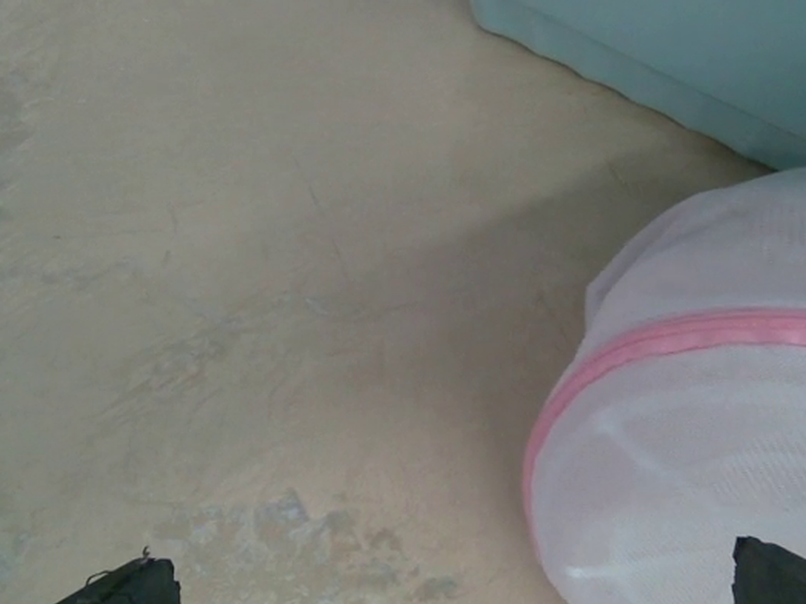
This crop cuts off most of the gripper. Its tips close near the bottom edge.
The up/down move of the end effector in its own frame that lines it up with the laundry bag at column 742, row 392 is 0.2 inches up.
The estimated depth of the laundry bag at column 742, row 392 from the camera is 5.7 inches.
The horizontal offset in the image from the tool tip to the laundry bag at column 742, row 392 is 2.8 inches right.
